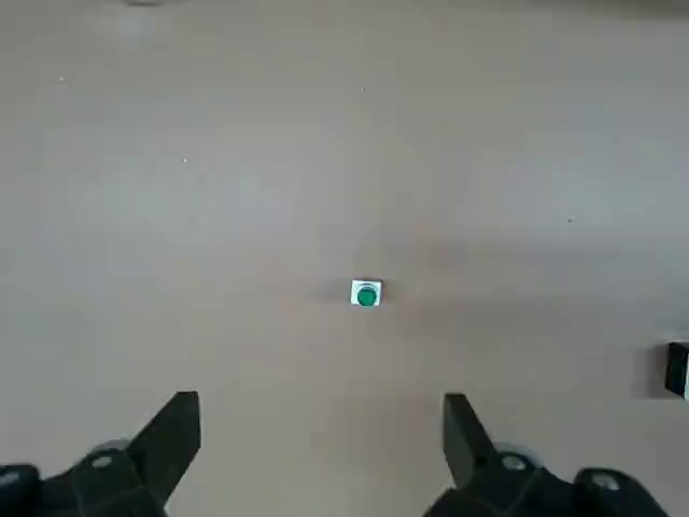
Question: Quick check: how far is the surface at (530, 66) from the green switch @ (366, 295)? Measure in millimetres.
Answer: About 375 millimetres, straight-line.

Question: So how far away from us is the surface at (306, 40) in this picture? Measure in millimetres.
Answer: About 551 millimetres from the camera.

Question: What is the depth value of the green switch @ (366, 295)? Measure in millimetres.
Answer: 513 millimetres or so.

